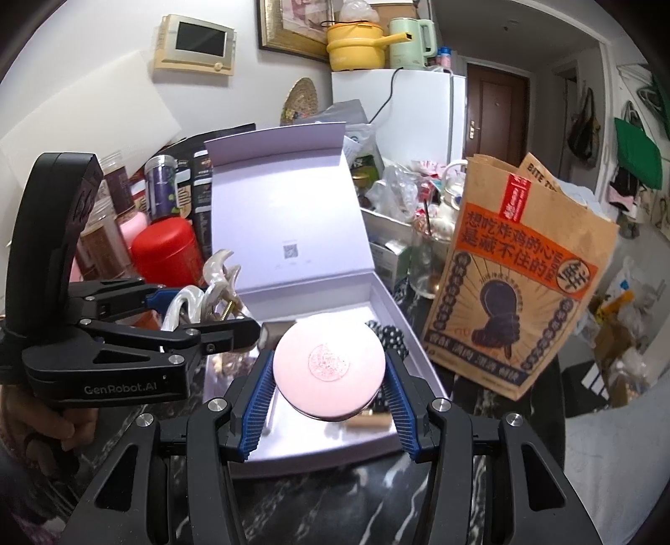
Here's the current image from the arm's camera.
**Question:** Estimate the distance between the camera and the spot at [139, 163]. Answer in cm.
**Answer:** 34 centimetres

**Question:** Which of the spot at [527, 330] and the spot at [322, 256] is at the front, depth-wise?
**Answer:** The spot at [527, 330]

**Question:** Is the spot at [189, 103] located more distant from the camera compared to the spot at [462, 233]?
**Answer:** Yes

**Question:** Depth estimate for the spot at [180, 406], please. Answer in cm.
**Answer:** 26 centimetres

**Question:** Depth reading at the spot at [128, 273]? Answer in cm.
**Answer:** 27 centimetres

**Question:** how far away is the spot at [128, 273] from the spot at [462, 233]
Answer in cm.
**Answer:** 40 centimetres

